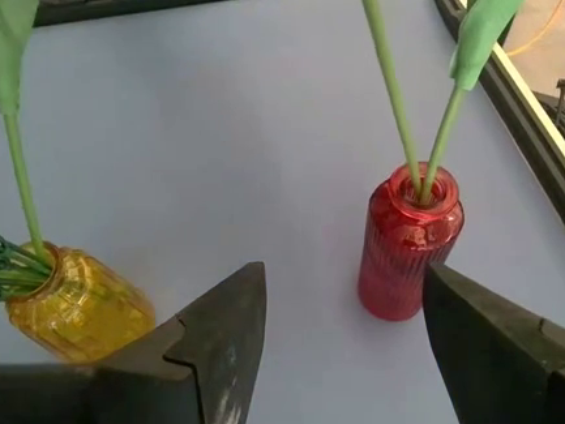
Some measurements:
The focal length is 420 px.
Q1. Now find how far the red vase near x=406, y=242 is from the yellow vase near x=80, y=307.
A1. 18 cm

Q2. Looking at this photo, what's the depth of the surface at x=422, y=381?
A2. 29 cm

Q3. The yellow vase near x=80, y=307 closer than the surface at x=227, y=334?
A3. no

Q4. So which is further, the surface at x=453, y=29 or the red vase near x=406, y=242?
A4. the surface at x=453, y=29

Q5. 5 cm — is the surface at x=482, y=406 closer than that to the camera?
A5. no

